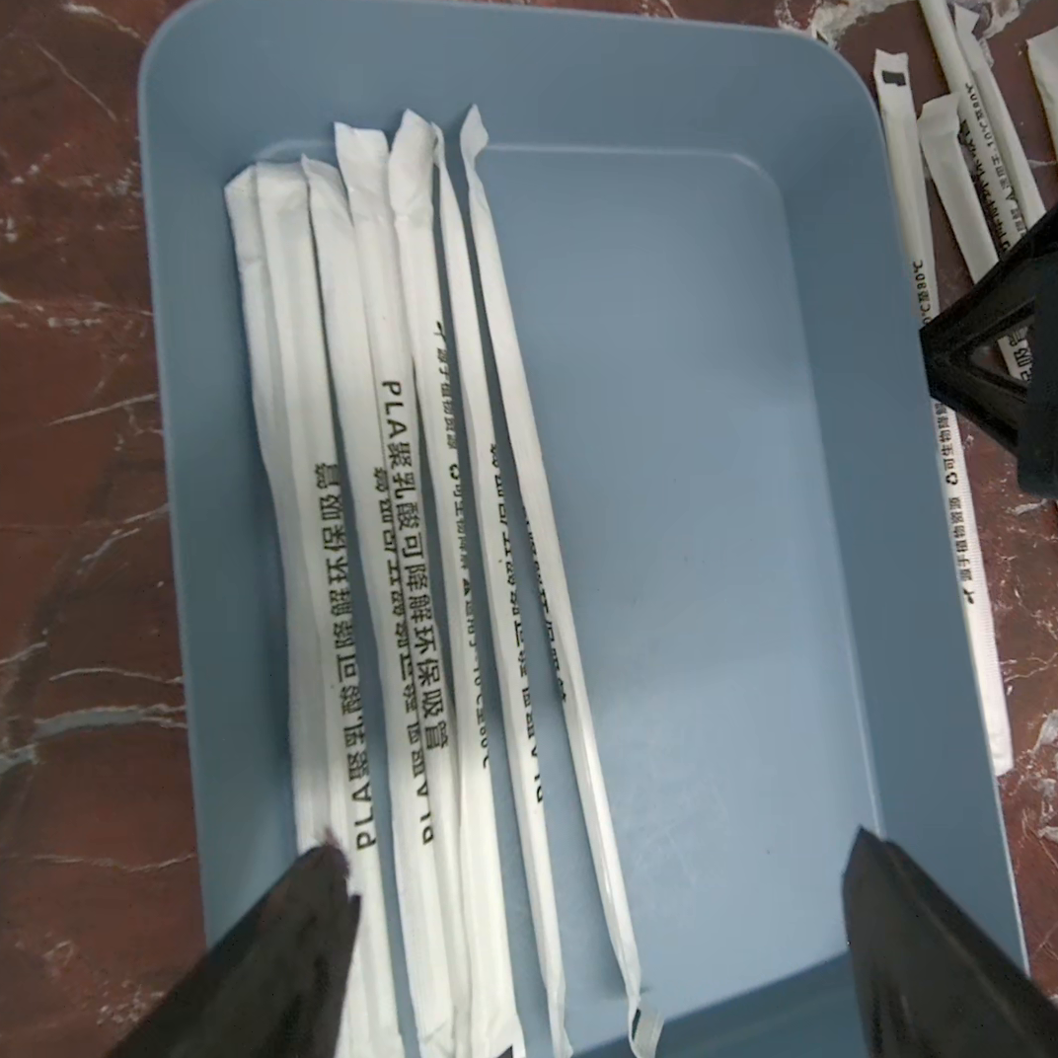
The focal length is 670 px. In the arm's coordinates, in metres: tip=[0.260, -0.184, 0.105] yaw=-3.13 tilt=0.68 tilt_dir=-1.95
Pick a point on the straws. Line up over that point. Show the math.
Straws: at (413, 523)
Where the gripper would land: (505, 751)
Gap right in the picture: about -0.025 m
Gap up in the picture: about 0.055 m
Picture right, in the arm's axes = (cos(yaw), sin(yaw)) = (cos(-3.13), sin(-3.13)) = (-1.000, -0.012)
Picture up, in the arm's axes = (-sin(yaw), cos(yaw)) = (0.012, -1.000)
Move = gap right * picture right + gap up * picture up = -0.025 * (-1.000, -0.012) + 0.055 * (0.012, -1.000) = (0.026, -0.055) m
New position = tip + move = (0.260, -0.184) + (0.026, -0.055) = (0.286, -0.239) m
Distance to move = sqrt(0.026^2 + (-0.055)^2) = 0.061 m
Lined up before moving (within 0.02 m)? 0.061 >= 0.02, so no
